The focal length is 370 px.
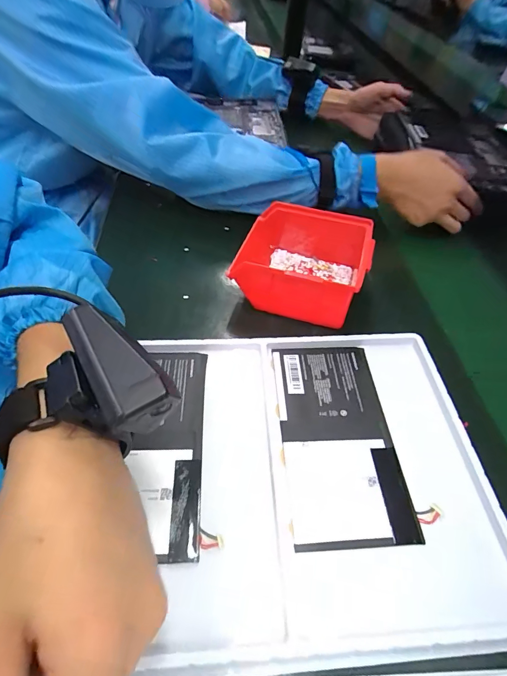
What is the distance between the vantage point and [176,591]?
237 mm

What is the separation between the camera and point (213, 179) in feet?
1.530

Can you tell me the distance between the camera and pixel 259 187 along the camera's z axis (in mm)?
466

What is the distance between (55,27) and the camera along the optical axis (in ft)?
1.286

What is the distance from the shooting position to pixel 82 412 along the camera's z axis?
17.3 cm

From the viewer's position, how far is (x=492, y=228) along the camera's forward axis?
574mm

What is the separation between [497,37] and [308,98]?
189.6cm

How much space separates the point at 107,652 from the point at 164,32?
88.1 centimetres

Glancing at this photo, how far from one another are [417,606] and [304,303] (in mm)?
254

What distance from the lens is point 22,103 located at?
0.482 meters

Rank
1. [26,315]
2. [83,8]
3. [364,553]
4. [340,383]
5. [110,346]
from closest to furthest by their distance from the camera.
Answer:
1. [110,346]
2. [26,315]
3. [364,553]
4. [340,383]
5. [83,8]

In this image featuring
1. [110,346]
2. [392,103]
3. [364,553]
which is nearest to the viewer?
[110,346]

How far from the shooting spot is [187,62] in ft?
2.317

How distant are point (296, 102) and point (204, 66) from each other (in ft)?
0.619

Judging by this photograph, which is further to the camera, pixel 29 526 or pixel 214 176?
pixel 214 176

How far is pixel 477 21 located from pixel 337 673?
248.5 centimetres

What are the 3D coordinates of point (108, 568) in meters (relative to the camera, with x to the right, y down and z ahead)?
(-0.060, 0.096, 0.151)

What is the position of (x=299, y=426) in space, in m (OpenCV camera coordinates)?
(0.039, 0.075, 0.310)

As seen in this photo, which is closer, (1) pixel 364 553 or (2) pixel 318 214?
(1) pixel 364 553

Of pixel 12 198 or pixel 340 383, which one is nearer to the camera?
pixel 12 198

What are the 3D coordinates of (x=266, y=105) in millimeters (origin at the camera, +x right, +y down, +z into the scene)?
(26, -453, 711)

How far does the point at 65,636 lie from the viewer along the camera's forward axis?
0.135m

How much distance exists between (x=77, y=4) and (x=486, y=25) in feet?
7.182
